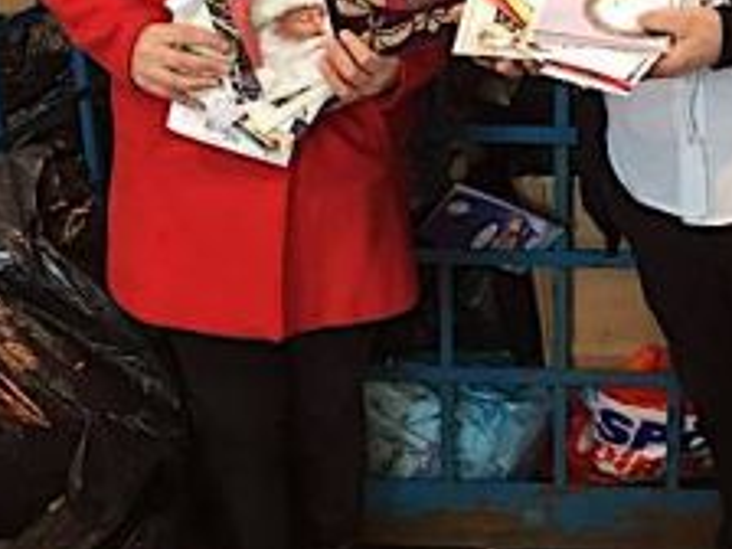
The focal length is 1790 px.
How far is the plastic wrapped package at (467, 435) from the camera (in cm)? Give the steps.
Endpoints: (367, 428), (547, 429)
True span: about 25.4 cm
Span in pixels = sqrt((547 - 367)^2 + (429 - 428)^2) = 180 px
Depth = focal length * true span / span in pixels = 1790 * 25.4 / 180 = 252.6 cm
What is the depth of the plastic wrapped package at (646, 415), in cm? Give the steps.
Endpoints: (649, 345), (649, 487)
True span: about 20.0 cm
Span in pixels = 487 - 345 = 142 px
Depth = focal length * true span / span in pixels = 1790 * 20.0 / 142 = 252.1 cm
